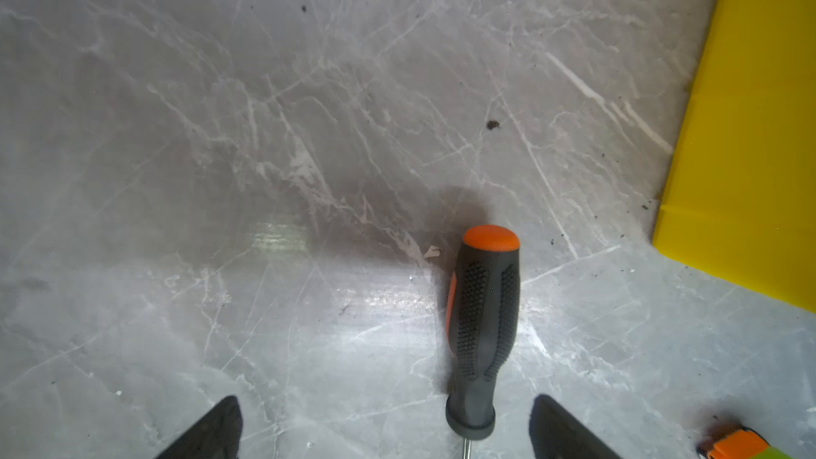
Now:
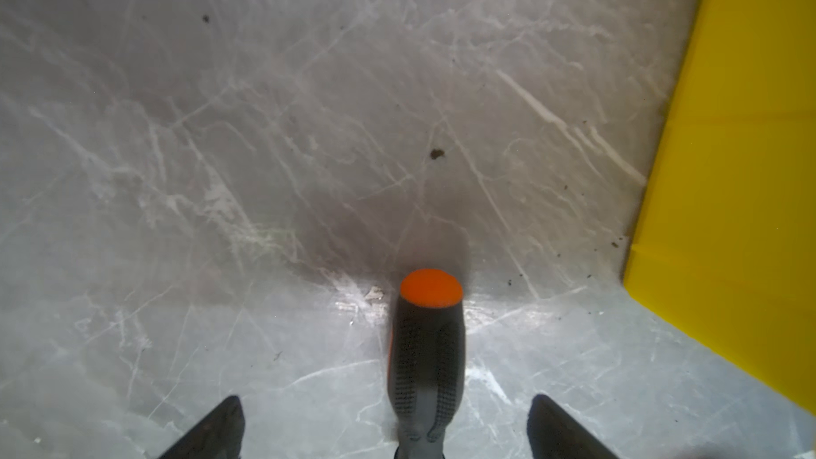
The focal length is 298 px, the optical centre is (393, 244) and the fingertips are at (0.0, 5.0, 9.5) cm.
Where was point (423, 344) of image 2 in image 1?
[487, 285]
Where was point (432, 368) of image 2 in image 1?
[495, 307]
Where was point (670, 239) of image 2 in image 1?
[695, 197]
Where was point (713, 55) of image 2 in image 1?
[733, 37]
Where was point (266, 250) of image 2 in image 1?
[340, 212]
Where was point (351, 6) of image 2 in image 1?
out of view
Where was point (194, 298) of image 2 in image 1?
[272, 256]
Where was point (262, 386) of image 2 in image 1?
[327, 340]
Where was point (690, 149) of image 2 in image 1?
[714, 116]
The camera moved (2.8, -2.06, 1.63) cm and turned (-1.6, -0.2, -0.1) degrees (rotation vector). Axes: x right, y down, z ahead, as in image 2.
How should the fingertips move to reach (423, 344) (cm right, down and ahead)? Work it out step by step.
Match in image 1: (487, 285)
Lens distortion: small
Without the rotation = (487, 285) rotated by (1.6, 0.2, 0.1) degrees = (488, 277)
Parallax in y = 277 - 344 = -67 px
Pixels from centre = 277 - 244 = 33 px
Depth = (focal length · move down - pixels from centre · move ahead) / parallax = (298 · (-2.06) - 33 · 1.63) / (-67) = (-613.88 - 53.79) / (-67) = -667.67 / (-67) = 10.0 cm
Right of the camera = (x - centre x) · depth / focal length = (423 - 393) · 10.0 / 298 = 1.0 cm
Down from the camera = (y - centre y) · depth / focal length = (344 - 244) · 10.0 / 298 = 3.4 cm
Offset = (right, down, depth) - fingertips = (1.0, 3.4, 10.0) - (0.0, 5.0, 9.5) = (1.0, -1.6, 0.5) cm
Between the fingers? maybe
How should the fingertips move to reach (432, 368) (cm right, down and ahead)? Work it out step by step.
Match in image 1: (495, 307)
Lens distortion: small
Without the rotation = (495, 307) rotated by (1.6, 0.2, 0.1) degrees = (495, 299)
Parallax in y = 299 - 368 = -69 px
Pixels from centre = 299 - 244 = 55 px
Depth = (focal length · move down - pixels from centre · move ahead) / parallax = (298 · (-2.06) - 55 · 1.63) / (-69) = (-613.88 - 89.65) / (-69) = -703.53 / (-69) = 10.2 cm
Right of the camera ≈ 1.4 cm
Down from the camera ≈ 4.0 cm
Offset = (right, down, depth) - fingertips = (1.4, 4.0, 10.2) - (0.0, 5.0, 9.5) = (1.4, -1.0, 0.7) cm
Between the fingers? maybe
